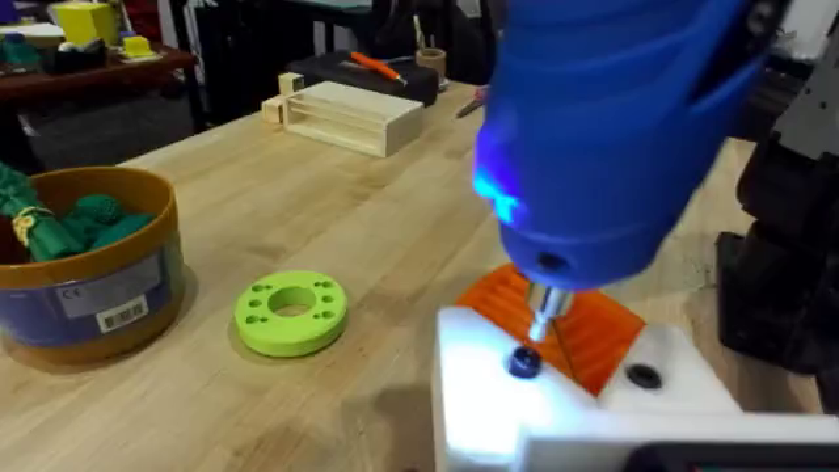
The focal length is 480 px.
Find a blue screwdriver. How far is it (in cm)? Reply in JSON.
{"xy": [616, 118], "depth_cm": 9.5}
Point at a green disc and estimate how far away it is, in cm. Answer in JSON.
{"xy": [290, 312], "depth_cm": 39.9}
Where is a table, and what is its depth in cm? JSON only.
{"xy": [328, 197], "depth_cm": 57.2}
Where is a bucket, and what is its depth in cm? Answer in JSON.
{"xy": [91, 283], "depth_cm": 30.4}
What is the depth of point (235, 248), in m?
0.477
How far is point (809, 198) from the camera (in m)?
0.353
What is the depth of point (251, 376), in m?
0.346
